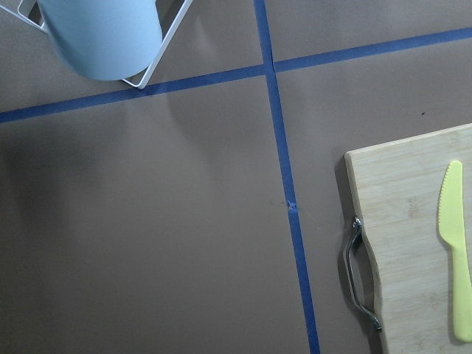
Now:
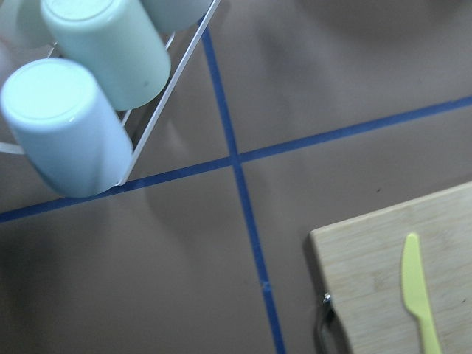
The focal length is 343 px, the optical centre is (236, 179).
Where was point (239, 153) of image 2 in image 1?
[274, 61]
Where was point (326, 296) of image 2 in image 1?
[356, 220]
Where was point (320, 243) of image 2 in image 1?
[356, 164]
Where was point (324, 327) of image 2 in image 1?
[350, 251]
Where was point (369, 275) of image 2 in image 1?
[405, 201]
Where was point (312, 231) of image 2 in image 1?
[348, 152]
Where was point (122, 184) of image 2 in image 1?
[142, 86]
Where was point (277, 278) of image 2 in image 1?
[305, 200]
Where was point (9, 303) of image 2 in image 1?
[14, 210]
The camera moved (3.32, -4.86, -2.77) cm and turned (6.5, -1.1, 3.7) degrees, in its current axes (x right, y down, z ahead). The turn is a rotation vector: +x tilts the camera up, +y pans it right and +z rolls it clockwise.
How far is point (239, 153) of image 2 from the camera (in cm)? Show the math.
Match in image 1: (274, 61)
Lens distortion: small
With the camera's turn undone = (274, 61) rotated by (-6.5, 1.1, -3.7) degrees = (273, 101)
Shift in y = 101 − 153 = -52 px
Pixels from centre = 101 − 179 = -78 px
Depth = (focal length × move down − pixels from centre × move ahead) / shift = (343 × (-4.86) − (-78) × (-2.77)) / (-52) = (-1666.98 − 216.06) / (-52) = -1883.04 / (-52) = 36.2 cm
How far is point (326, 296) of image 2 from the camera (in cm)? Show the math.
Match in image 1: (356, 220)
Lens distortion: small
With the camera's turn undone = (356, 220) rotated by (-6.5, 1.1, -3.7) degrees = (370, 252)
Shift in x = 370 − 326 = 44 px
Pixels from centre = 370 − 236 = 134 px
Depth = (focal length × move right − pixels from centre × move ahead) / shift = (343 × 3.32 − 134 × (-2.77)) / 44 = (1138.76 − (-371.18)) / 44 = 1509.94 / 44 = 34.3 cm
